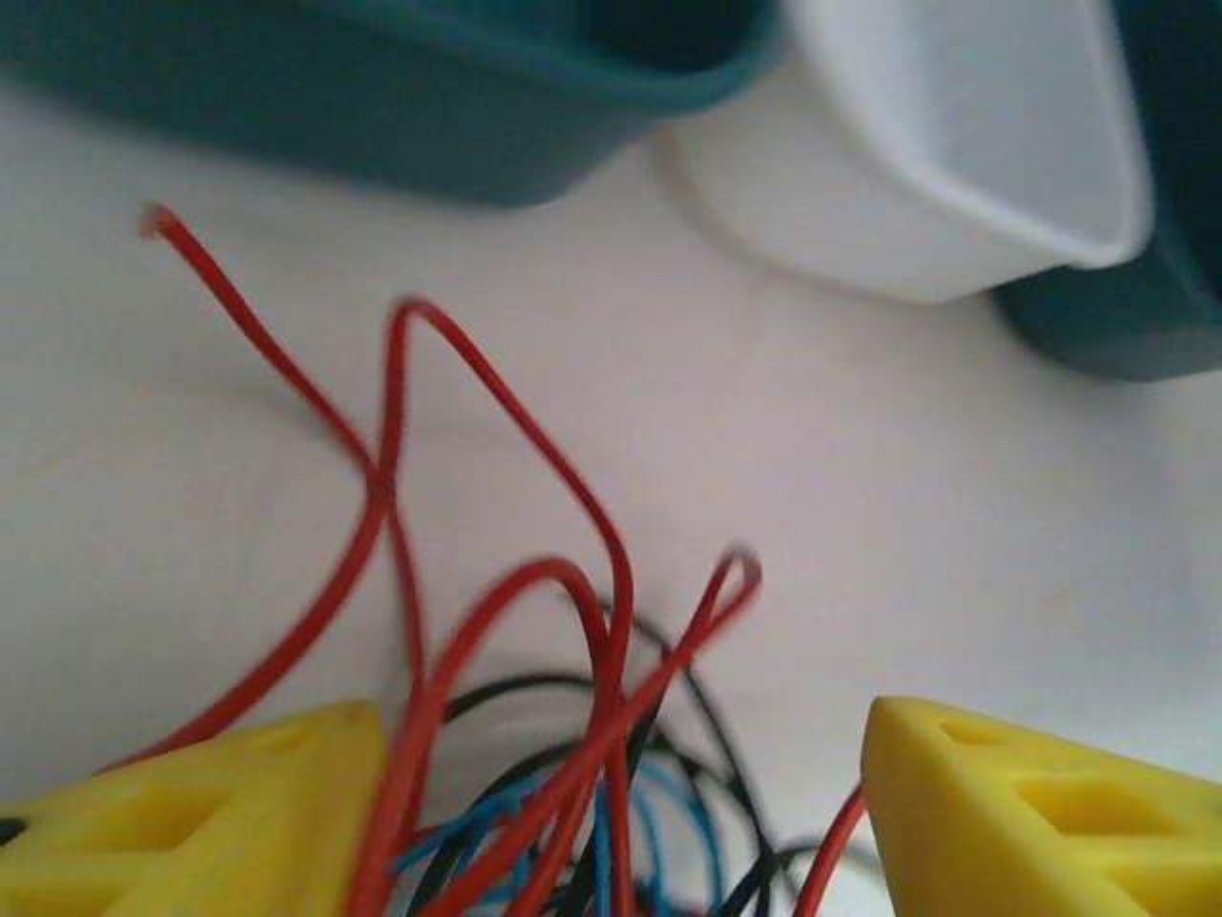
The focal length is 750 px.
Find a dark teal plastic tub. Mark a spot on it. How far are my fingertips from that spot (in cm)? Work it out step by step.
Where the fingertips would meet: pixel (624, 737), depth ≈ 9.4 cm
Dark teal plastic tub: pixel (468, 100), depth ≈ 12.7 cm
Forward = object depth − fingertip depth = 12.7 − 9.4 = 3.3 cm
Right of the fingertips ≈ -2.6 cm
Down from the fingertips ≈ -9.6 cm
Total distance = √(forward² + right² + down²) = √(3.3² + (-2.6)² + (-9.6)²) = 10.5 cm
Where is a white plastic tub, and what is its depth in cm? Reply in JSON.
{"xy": [871, 132], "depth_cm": 16.2}
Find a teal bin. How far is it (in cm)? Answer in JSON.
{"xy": [1138, 319], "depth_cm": 26.9}
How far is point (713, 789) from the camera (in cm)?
17.7
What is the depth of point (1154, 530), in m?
0.338
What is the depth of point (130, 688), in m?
0.121
